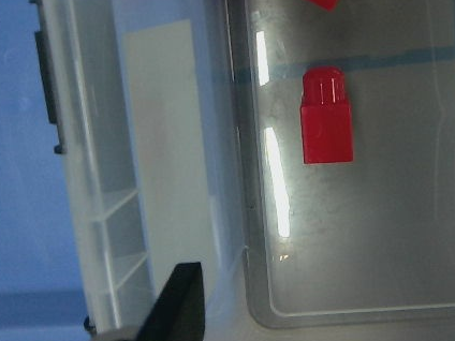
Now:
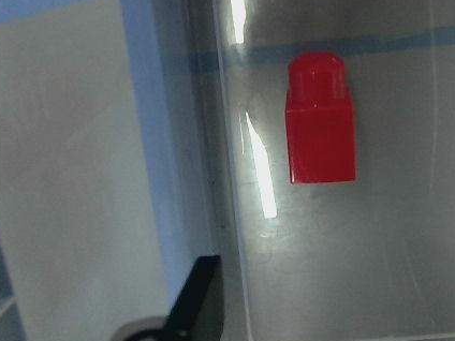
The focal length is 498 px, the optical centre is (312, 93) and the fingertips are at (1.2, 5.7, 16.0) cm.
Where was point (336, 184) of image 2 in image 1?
[339, 167]
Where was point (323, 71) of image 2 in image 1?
[328, 79]
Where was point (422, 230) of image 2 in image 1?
[409, 209]
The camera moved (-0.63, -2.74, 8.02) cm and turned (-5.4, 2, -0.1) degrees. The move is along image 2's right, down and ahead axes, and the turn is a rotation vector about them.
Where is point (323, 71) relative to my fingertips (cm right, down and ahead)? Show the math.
Match in image 1: (328, 79)
Lens distortion: small
Without the rotation = (328, 79) rotated by (5.4, -2, 0.1) degrees = (311, 32)
Disparity in y = 32 − 71 = -39 px
Pixels from centre = 32 − 93 = -61 px
Depth = (focal length × move down − pixels from centre × move ahead) ÷ disparity = (498 × (-2.74) − (-61) × 8.02) ÷ (-39) = (-1364.52 − (-489.22)) ÷ (-39) = -875.3 ÷ (-39) = 22.4 cm
Right of the camera = (x − centre x) × depth ÷ focal length = (323 − 312) × 22.4 ÷ 498 = 0.5 cm
Down from the camera = (y − centre y) × depth ÷ focal length = (71 − 93) × 22.4 ÷ 498 = -1.0 cm
From the fingertips = (right, down, depth) − fingertips = (0.5, -1.0, 22.4) − (1.2, 5.7, 16.0) = (-0.7, -6.7, 6.4) cm
Between the fingers? no
